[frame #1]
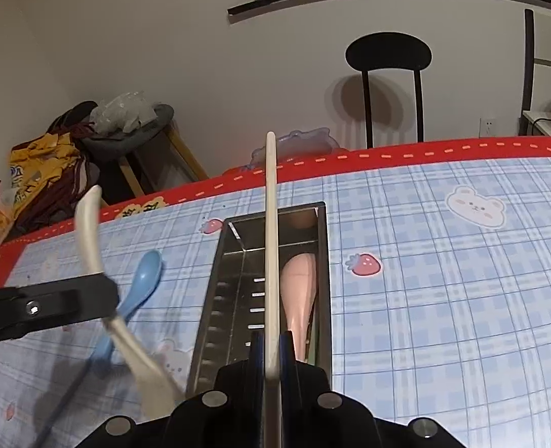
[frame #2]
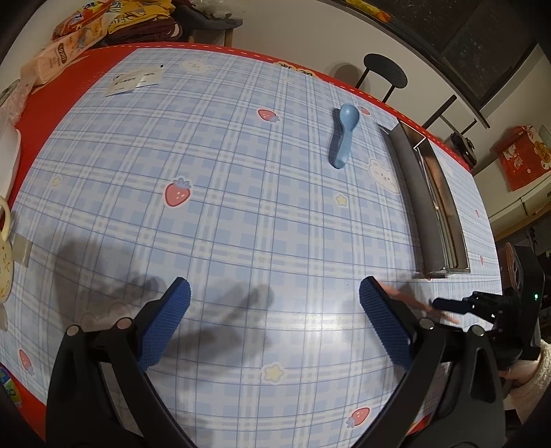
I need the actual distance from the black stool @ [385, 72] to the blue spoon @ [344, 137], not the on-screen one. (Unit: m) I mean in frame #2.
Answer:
0.893 metres
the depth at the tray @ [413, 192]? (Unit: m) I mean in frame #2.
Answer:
0.279 metres
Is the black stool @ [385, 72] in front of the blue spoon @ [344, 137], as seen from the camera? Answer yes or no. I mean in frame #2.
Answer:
no
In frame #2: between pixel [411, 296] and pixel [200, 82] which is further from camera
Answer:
pixel [200, 82]
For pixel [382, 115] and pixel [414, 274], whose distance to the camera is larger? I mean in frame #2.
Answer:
pixel [382, 115]
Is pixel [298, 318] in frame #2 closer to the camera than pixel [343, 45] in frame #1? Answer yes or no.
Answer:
yes
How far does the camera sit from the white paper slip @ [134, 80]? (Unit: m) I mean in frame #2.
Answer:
0.216 metres
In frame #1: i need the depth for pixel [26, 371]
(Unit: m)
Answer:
0.275 metres
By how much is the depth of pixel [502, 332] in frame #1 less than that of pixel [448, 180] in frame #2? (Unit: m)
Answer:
0.204 metres
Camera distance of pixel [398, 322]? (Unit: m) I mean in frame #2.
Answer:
0.067 metres
